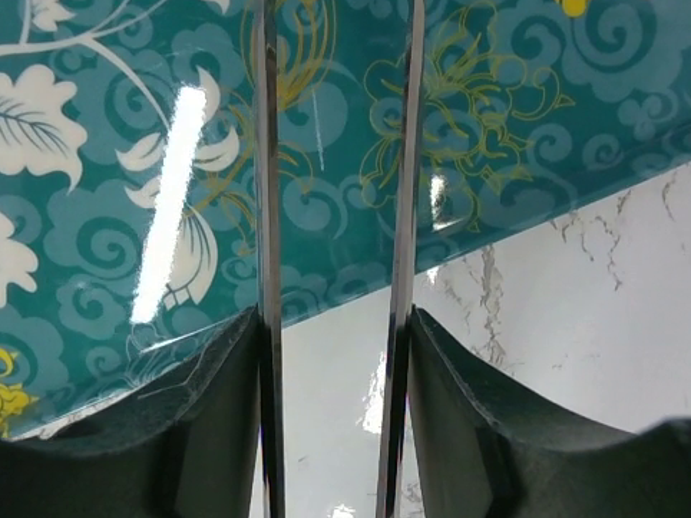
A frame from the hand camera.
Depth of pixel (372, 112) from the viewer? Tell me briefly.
203 millimeters.
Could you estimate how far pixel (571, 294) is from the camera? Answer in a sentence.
The depth is 225 millimeters.
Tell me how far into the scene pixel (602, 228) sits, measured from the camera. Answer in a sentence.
Its depth is about 216 millimeters.
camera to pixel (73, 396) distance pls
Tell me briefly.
Approximately 240 millimeters.
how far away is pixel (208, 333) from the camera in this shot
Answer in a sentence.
It's roughly 234 millimeters from the lens.
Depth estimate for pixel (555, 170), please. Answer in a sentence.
The camera is 206 millimeters from pixel (555, 170).
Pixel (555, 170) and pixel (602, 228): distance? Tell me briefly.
Estimated: 32 millimeters.
